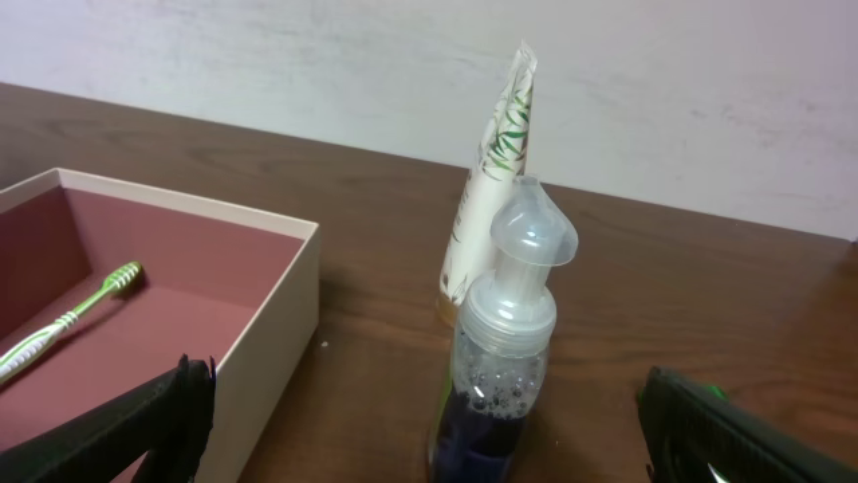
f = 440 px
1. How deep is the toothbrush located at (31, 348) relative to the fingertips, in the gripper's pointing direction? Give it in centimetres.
13.4 cm
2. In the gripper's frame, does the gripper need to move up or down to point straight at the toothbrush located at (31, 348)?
down
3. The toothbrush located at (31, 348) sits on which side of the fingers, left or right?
left
